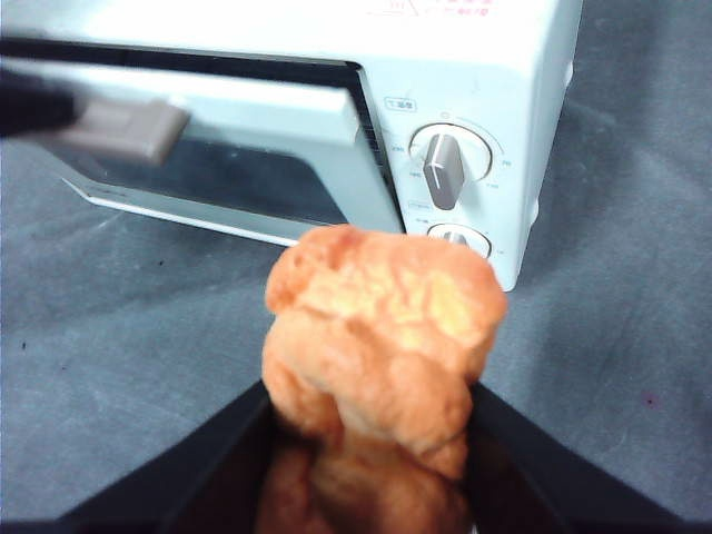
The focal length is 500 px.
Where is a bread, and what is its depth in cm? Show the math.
Pixel: (378, 323)
Edges: (263, 377), (470, 387)
Span in pixels = sqrt((470 - 263)^2 + (387 - 377)^2) = 207 px
Actual span ≈ 4.0 cm
Depth = focal length * actual span / span in pixels = 500 * 4.0 / 207 = 9.7 cm
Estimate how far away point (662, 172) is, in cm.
37.0
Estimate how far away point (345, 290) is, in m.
0.097
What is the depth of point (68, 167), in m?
0.396
